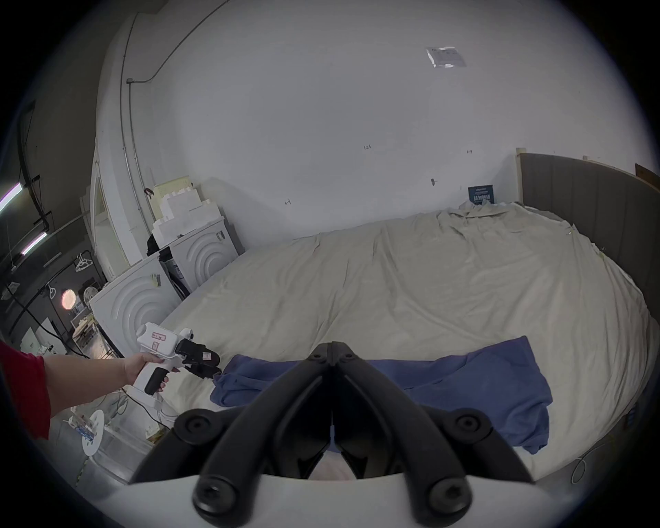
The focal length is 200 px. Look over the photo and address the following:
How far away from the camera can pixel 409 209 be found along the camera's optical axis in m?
1.115

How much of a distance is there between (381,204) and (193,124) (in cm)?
185.3

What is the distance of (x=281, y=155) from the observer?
3.901ft

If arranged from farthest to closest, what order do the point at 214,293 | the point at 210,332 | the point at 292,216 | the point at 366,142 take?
the point at 292,216, the point at 366,142, the point at 214,293, the point at 210,332

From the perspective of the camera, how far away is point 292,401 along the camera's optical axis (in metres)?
0.059

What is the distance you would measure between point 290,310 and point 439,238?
0.617 metres

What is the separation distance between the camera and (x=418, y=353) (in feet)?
1.071

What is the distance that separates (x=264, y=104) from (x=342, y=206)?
0.939 meters

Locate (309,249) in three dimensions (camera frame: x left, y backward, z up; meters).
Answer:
(0.110, -1.044, 0.081)

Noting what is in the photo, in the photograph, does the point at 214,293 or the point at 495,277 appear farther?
the point at 214,293

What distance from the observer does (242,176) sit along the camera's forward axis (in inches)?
53.33

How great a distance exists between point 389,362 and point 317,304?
0.287 meters

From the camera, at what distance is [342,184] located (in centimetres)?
117.4

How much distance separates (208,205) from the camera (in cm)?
137.6

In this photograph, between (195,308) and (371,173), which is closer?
(195,308)

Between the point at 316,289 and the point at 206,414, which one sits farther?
the point at 316,289

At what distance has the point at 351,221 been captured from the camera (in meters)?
1.275

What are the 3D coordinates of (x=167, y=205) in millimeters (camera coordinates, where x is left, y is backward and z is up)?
(1143, -1025, 415)

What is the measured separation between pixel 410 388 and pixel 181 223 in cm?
156.5

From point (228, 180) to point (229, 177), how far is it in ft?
0.120

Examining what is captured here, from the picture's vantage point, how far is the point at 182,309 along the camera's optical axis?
85.4cm

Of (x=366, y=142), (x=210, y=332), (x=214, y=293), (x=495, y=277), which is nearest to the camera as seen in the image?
(x=495, y=277)

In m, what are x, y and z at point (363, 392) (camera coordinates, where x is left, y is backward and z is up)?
(-0.013, -0.064, -0.049)
